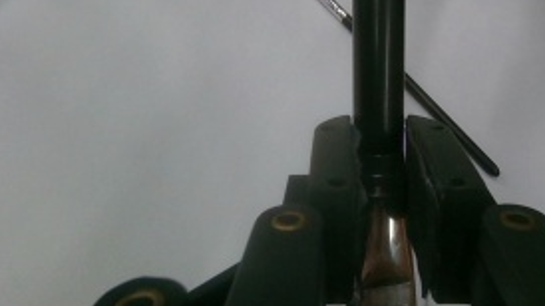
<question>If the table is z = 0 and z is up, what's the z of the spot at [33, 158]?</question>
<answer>0 millimetres</answer>
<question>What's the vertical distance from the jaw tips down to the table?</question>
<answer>87 millimetres</answer>
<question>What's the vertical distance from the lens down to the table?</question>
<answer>191 millimetres</answer>
